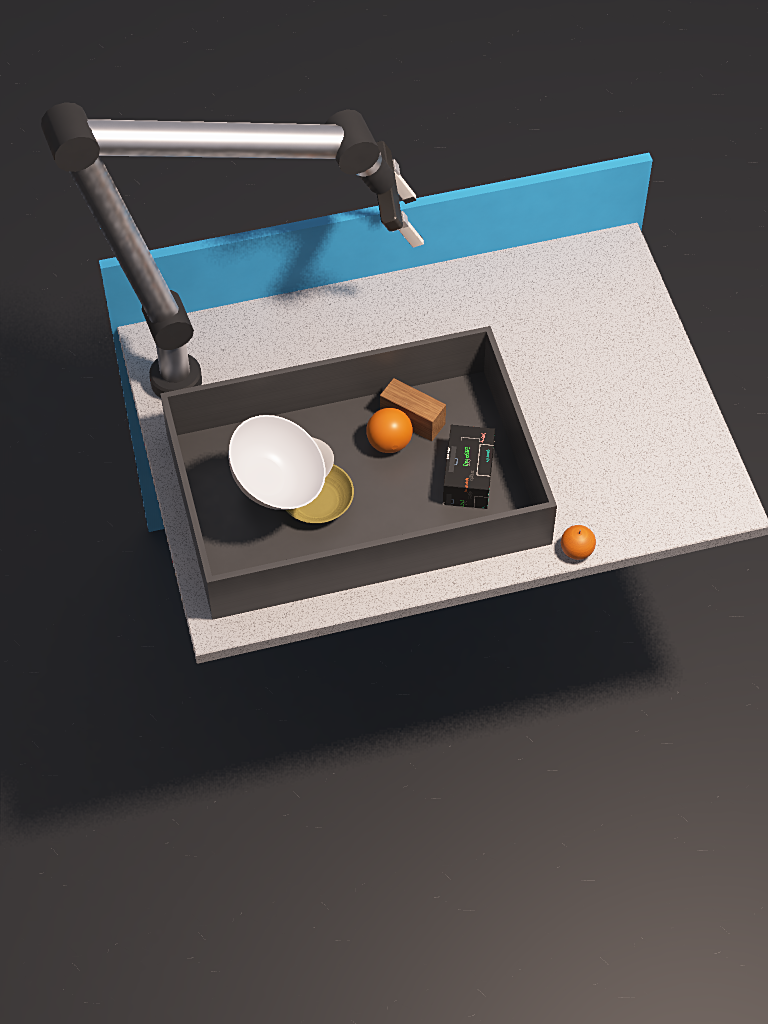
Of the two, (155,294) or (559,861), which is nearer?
(155,294)

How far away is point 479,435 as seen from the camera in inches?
137.81

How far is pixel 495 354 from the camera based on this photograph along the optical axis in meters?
3.528

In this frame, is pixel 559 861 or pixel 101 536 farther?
pixel 101 536

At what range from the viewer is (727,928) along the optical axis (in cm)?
379.8

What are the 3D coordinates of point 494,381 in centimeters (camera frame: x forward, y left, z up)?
(358.1, -19.8, 23.4)

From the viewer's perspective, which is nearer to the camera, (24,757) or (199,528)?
(199,528)

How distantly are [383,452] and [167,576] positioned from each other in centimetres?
85.6

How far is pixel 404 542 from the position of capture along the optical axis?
3.321m

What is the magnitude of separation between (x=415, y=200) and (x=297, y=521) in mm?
609

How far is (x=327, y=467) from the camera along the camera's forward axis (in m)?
3.456

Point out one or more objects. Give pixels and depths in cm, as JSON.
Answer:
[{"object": "bowl", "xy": [276, 462], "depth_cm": 343.3}, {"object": "box", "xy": [468, 466], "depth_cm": 346.4}]

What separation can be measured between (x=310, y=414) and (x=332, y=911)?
0.966 meters

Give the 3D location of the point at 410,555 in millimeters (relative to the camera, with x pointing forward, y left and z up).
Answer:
(3360, -45, -73)

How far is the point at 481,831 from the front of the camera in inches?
153.91

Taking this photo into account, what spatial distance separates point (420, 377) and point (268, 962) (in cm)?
113.9

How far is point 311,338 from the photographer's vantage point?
12.143 feet

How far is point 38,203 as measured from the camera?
482.1 cm
